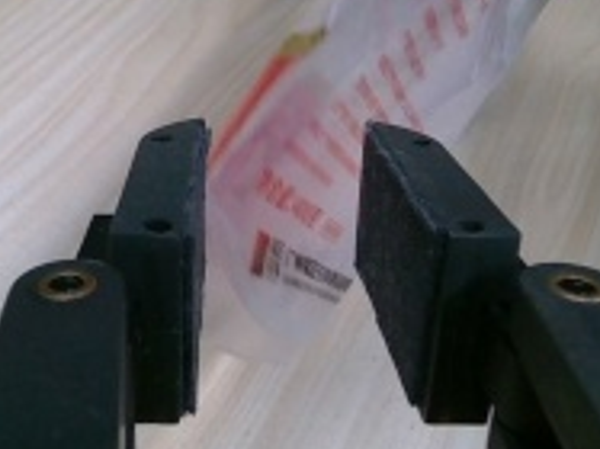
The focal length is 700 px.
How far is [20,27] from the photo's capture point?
30.4 cm

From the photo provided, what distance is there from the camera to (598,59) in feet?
1.428

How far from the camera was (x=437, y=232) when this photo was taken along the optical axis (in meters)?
0.077

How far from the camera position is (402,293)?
0.088 meters

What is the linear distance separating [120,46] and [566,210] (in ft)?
0.750

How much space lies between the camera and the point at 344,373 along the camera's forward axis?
26.4 cm

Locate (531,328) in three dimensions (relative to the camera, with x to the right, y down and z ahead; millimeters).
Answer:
(22, 10, 70)

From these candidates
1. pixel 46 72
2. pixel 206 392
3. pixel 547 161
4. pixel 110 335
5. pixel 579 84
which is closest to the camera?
pixel 110 335

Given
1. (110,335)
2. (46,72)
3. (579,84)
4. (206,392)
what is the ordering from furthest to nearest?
(579,84) → (46,72) → (206,392) → (110,335)

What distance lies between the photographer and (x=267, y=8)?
365mm

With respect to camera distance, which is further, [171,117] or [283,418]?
[171,117]

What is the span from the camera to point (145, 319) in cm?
8.0

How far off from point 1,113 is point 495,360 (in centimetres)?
25.1

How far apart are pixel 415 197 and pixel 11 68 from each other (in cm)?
25.6

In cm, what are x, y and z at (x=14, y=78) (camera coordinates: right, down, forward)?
(-12.3, -6.3, 28.7)

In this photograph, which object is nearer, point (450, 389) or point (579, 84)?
point (450, 389)

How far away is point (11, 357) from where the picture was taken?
60 millimetres

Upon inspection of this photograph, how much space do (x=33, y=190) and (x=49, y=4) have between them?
0.356 feet

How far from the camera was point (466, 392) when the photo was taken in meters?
0.085

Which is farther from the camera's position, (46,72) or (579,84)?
(579,84)

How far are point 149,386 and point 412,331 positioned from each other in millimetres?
32

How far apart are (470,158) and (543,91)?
86 millimetres

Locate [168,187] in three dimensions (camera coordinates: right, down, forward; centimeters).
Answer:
(-1.7, -0.5, 9.1)
